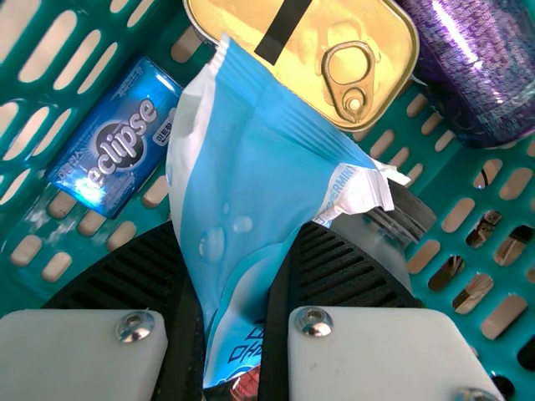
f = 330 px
Vertical direction of the purple can at column 476, row 58 from the small blue box at column 118, row 145 in the frame: up
In this shot, the vertical image direction of the small blue box at column 118, row 145 with respect to the gold tin at column 346, row 58 is down.
Since the gold tin at column 346, row 58 won't move, the small blue box at column 118, row 145 must go to the right in the image to meet it.
Horizontal move in the image needed to bring the purple can at column 476, row 58 to the small blue box at column 118, row 145: left.
